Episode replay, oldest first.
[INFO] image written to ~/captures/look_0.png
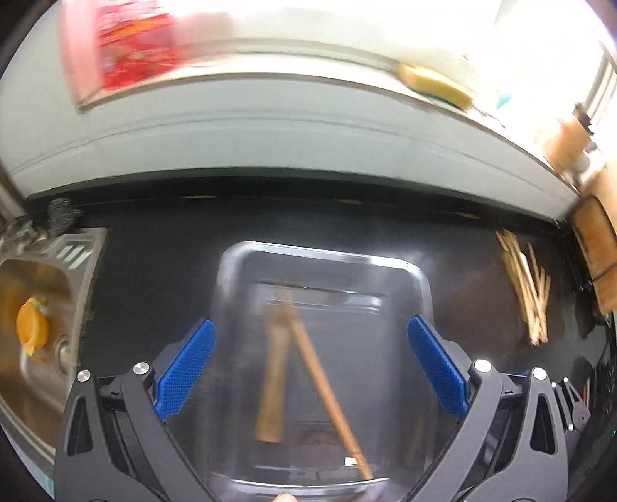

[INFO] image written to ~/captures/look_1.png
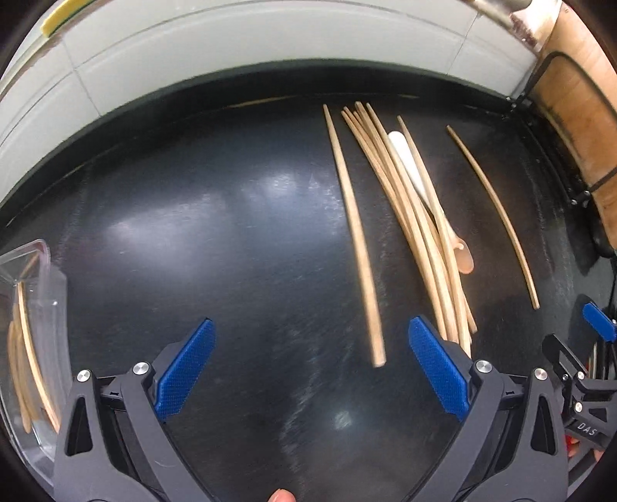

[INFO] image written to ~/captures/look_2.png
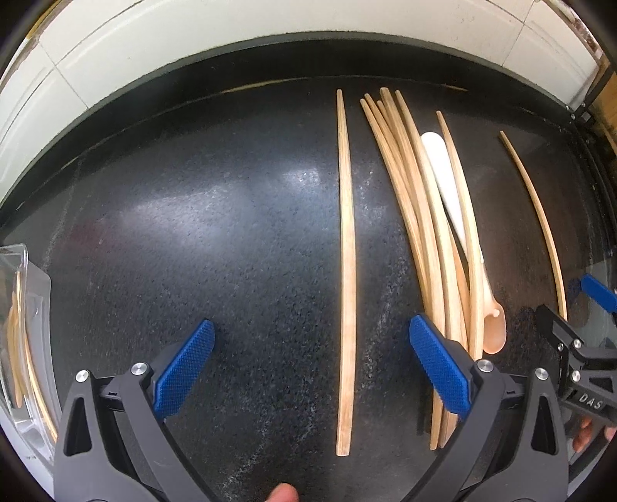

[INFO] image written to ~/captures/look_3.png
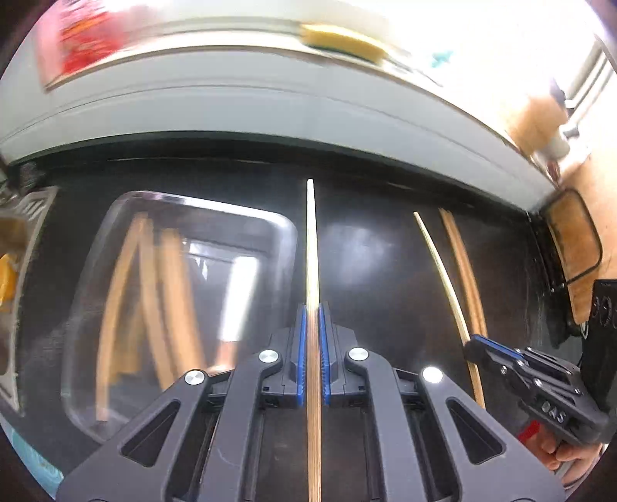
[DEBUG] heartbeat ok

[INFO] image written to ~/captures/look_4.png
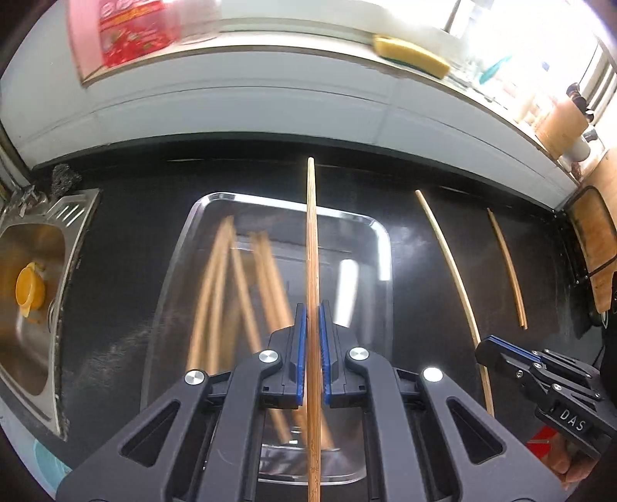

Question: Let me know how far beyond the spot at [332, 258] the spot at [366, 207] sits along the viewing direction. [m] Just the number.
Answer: 0.059

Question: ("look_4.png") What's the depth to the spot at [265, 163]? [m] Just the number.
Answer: 0.398

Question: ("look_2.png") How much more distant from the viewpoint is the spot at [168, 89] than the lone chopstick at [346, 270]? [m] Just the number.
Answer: 0.022

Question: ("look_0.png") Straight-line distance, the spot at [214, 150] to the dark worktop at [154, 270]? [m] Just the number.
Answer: 0.167

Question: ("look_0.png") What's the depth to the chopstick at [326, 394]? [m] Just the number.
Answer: 0.211

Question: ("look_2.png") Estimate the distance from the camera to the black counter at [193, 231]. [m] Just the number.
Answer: 0.118

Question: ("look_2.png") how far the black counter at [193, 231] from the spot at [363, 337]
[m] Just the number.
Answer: 0.102

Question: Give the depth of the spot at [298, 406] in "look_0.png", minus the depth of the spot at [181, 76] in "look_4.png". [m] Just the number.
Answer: -0.040

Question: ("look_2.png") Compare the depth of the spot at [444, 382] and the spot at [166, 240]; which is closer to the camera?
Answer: spot at [444, 382]

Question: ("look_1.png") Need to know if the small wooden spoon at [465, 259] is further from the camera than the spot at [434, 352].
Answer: yes

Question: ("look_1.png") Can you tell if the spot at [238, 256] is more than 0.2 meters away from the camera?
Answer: no

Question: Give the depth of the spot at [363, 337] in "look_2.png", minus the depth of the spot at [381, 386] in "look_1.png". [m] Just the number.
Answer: -0.036

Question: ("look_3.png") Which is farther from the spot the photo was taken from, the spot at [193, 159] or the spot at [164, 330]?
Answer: spot at [193, 159]

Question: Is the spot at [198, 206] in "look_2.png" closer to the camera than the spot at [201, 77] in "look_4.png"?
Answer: yes

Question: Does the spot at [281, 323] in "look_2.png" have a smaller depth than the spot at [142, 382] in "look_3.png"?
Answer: yes

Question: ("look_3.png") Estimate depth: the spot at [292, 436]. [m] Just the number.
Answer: 0.192

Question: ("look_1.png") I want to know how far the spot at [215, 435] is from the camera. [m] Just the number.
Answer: 0.117

